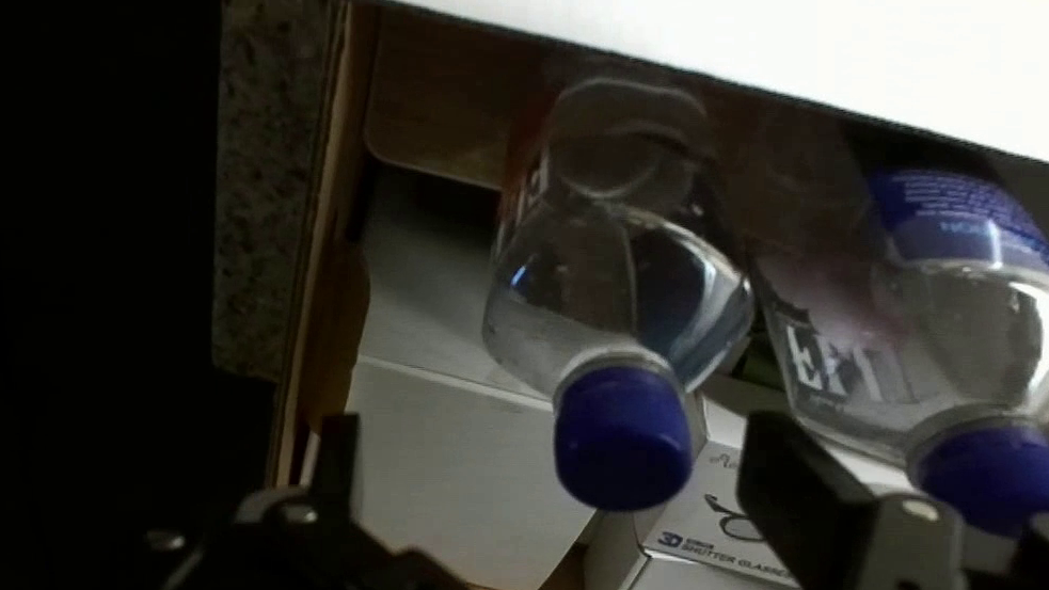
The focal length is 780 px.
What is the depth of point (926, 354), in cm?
19.7
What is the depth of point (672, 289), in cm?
21.1
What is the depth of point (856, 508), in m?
0.125
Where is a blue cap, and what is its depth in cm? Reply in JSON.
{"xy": [998, 471], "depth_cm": 17.5}
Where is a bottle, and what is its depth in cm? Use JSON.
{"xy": [926, 316], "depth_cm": 19.8}
